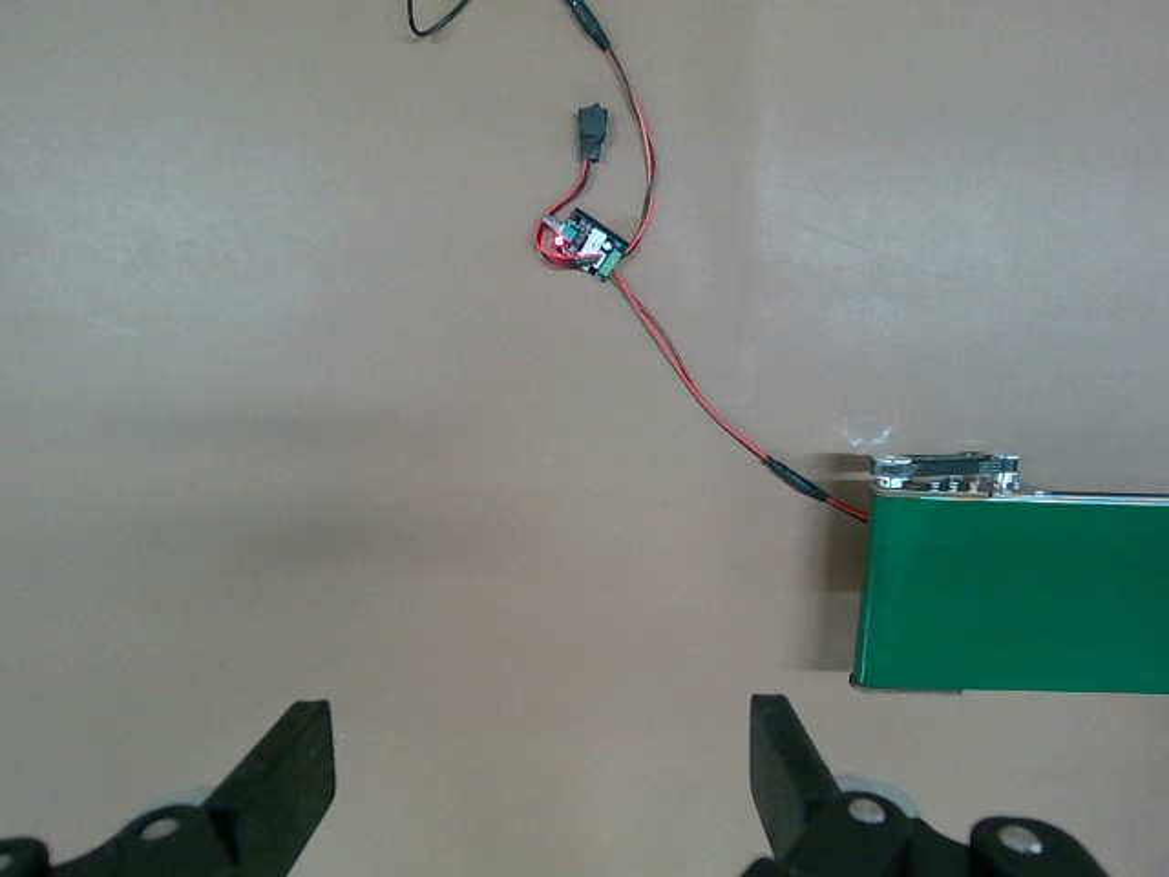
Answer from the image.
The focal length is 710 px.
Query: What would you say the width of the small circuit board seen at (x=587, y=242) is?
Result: 3.3 cm
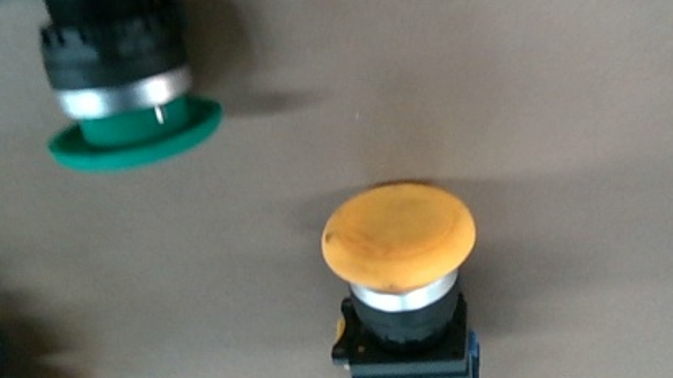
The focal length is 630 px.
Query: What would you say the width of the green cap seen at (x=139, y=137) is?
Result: 1.2 cm
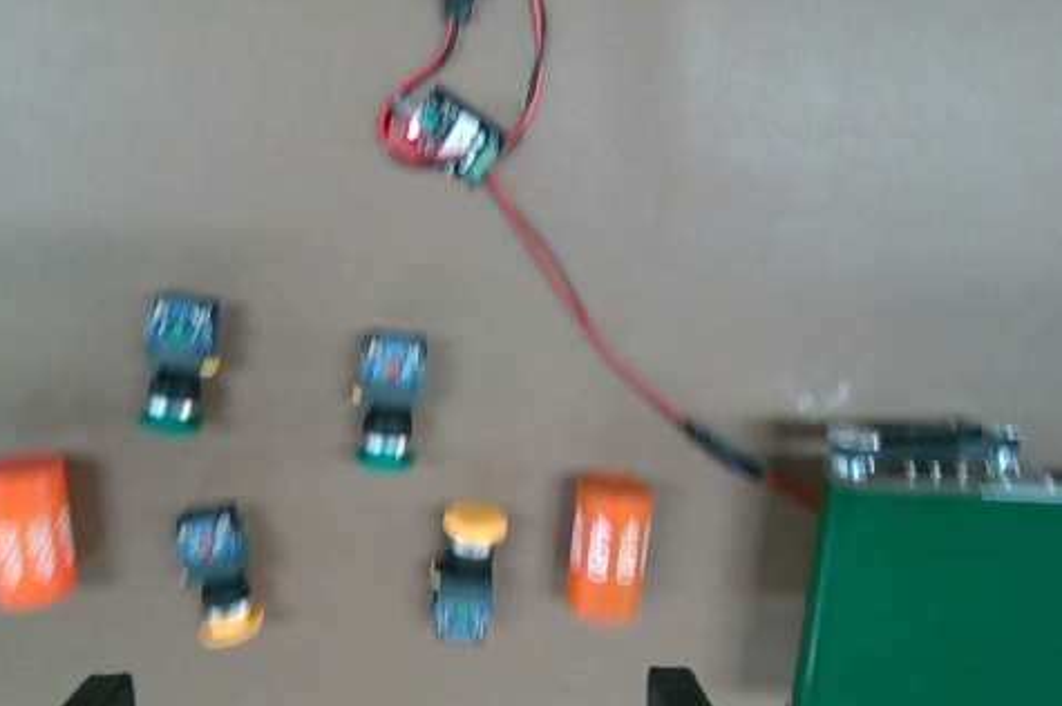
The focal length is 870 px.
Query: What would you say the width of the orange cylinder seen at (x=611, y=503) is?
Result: 4.4 cm
